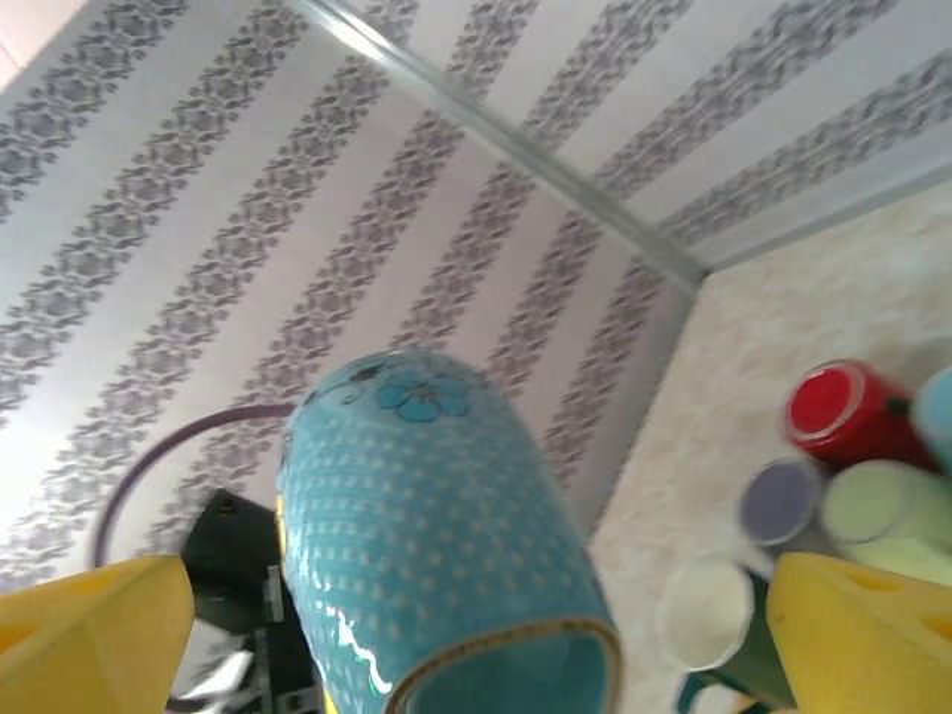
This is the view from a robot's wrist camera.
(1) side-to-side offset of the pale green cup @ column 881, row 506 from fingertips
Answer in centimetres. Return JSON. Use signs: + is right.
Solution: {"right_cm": 24.2}
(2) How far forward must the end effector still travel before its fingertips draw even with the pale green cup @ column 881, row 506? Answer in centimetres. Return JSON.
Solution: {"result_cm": 20.5}
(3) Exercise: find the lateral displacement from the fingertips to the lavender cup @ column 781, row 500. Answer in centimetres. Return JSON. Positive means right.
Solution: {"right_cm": 23.0}
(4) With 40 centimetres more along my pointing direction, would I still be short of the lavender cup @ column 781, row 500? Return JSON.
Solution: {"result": false}
